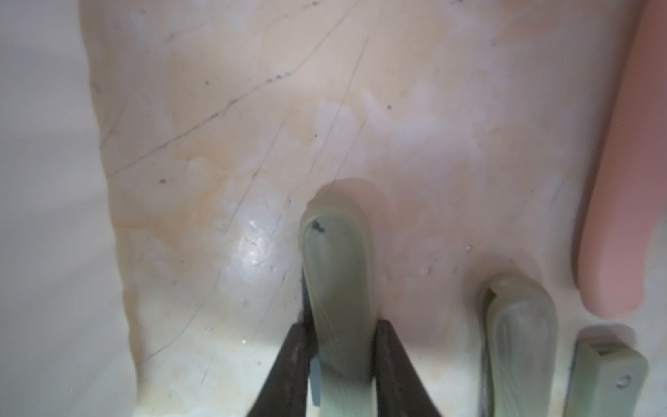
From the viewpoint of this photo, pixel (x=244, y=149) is 8.1 cm away.
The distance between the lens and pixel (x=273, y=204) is 8.7 cm.
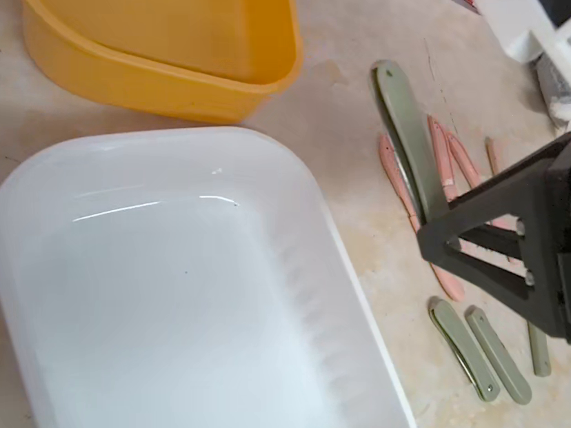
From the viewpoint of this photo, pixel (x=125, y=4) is 39.1 cm away.
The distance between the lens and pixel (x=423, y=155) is 21.6 cm.
